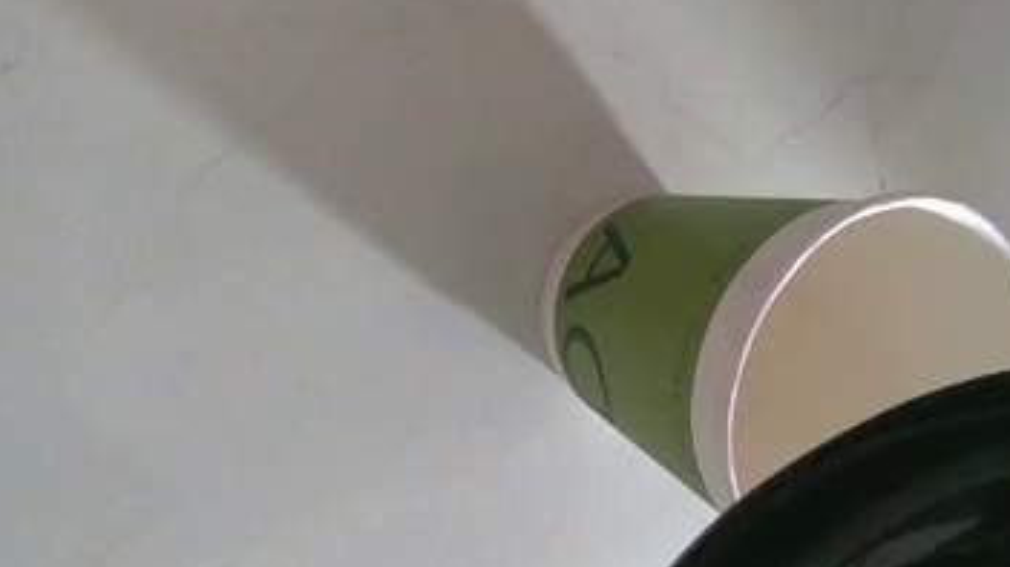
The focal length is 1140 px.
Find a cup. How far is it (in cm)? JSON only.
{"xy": [735, 329], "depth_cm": 22.4}
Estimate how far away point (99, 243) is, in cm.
26.0
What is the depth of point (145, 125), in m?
0.26
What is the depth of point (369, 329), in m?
0.30
